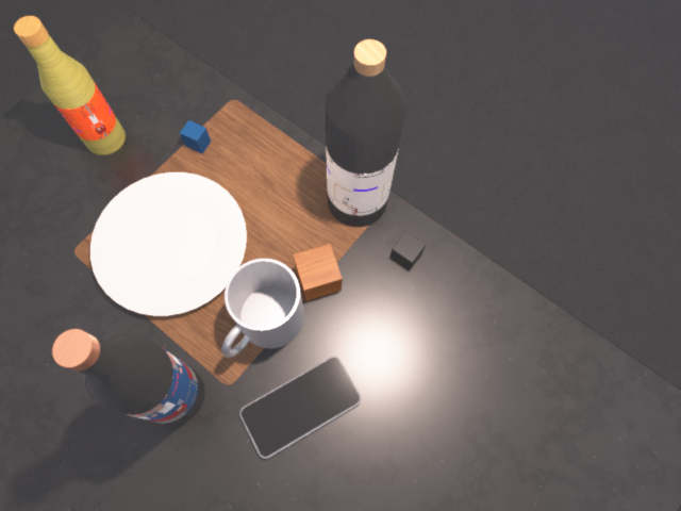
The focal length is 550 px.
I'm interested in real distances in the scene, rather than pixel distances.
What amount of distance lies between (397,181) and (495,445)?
0.96m

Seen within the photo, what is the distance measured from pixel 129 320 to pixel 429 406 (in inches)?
16.31

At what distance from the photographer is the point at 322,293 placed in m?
0.75

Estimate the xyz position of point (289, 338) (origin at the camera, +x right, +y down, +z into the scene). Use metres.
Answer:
(-0.066, 0.107, 0.720)

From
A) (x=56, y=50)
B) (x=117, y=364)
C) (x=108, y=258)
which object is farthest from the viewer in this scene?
(x=108, y=258)

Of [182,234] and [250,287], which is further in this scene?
[182,234]

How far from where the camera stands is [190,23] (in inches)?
68.40

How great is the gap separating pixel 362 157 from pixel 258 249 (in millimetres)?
242

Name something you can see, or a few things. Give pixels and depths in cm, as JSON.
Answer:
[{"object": "phone", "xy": [299, 407], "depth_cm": 70.2}, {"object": "bottle", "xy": [71, 89], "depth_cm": 70.5}, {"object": "plate", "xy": [168, 244], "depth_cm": 78.3}]

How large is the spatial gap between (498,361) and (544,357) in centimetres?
6.2

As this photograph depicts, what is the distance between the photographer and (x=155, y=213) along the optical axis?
0.80 meters

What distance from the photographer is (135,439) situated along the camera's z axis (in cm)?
69.4

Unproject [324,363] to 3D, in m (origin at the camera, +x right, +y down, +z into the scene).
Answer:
(-0.021, 0.141, 0.722)

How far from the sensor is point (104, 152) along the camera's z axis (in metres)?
0.83

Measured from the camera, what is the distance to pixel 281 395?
70.7 cm

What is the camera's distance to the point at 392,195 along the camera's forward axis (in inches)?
32.26

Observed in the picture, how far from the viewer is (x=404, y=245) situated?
755 mm
